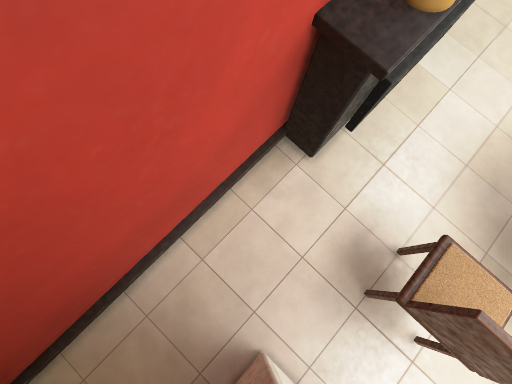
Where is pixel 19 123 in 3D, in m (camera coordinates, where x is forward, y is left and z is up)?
(0.532, 0.411, 0.119)

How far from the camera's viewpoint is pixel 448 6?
1211mm

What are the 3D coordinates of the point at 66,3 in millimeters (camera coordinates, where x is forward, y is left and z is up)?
(449, 278, 276)

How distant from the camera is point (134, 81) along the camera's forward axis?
676mm

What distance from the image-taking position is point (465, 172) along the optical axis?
2.233m

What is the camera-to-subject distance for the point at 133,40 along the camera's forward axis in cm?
59.2

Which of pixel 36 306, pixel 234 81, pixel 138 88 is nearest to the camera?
pixel 138 88

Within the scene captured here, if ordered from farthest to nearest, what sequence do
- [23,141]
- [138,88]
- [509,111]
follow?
[509,111] → [138,88] → [23,141]

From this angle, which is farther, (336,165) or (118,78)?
(336,165)

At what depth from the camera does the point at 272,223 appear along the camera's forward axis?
201.2 centimetres

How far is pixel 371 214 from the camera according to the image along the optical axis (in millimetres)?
2087

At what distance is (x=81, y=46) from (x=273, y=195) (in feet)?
5.327

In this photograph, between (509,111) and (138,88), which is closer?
(138,88)

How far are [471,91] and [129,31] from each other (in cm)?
273.8

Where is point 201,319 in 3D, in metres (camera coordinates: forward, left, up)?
(1.822, 0.324, -0.759)

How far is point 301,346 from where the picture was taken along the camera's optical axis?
1829 mm

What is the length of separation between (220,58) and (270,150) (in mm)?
1289

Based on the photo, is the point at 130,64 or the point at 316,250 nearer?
the point at 130,64

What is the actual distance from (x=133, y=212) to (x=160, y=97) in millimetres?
575

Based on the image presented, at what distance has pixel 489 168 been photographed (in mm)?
2259

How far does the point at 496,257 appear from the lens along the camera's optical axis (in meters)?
2.080

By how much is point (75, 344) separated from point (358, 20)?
214.9 centimetres

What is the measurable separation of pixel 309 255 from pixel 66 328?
144.2cm
